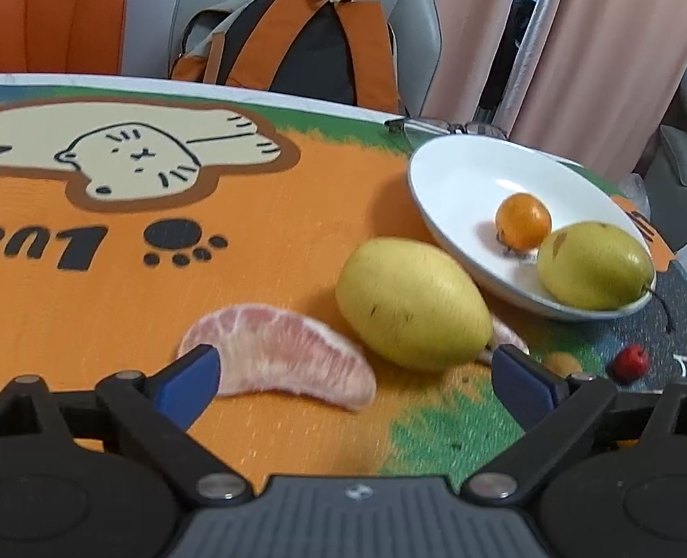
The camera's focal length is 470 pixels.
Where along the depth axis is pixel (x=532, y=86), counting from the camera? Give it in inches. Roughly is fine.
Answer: It's 58 in away.
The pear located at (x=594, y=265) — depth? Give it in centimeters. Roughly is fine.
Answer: Roughly 25 cm.
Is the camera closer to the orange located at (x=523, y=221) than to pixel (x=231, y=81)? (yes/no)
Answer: yes
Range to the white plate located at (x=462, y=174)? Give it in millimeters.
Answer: 362 mm.
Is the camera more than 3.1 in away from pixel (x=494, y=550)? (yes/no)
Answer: no
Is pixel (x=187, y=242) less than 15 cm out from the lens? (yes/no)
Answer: no
